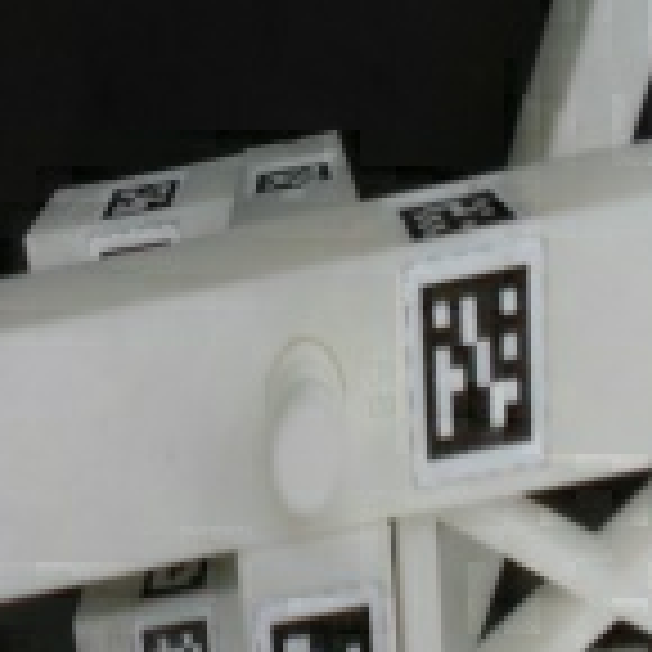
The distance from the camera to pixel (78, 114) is 22 centimetres.
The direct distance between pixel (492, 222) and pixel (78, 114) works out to 14 centimetres.
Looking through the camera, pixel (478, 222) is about 14 centimetres away.
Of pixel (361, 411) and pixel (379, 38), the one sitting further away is pixel (379, 38).
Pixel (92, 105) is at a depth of 22 centimetres.
